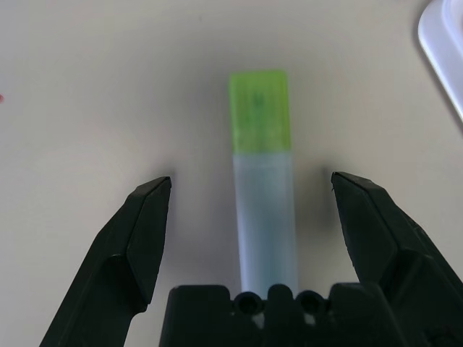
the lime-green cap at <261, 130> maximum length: 4 cm
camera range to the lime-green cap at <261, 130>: 13 cm
